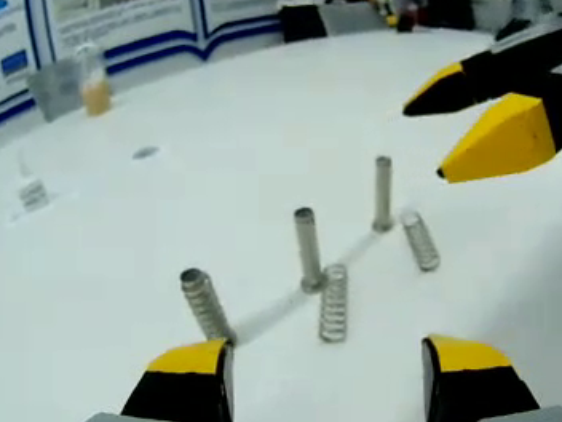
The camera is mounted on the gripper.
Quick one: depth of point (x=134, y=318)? About 212 mm from the camera.
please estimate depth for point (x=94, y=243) About 288 mm from the camera.
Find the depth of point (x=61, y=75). That's 1281 mm.
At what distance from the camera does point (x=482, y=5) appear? Somewhere near 1641 mm.
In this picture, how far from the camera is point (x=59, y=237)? About 304 mm from the camera.
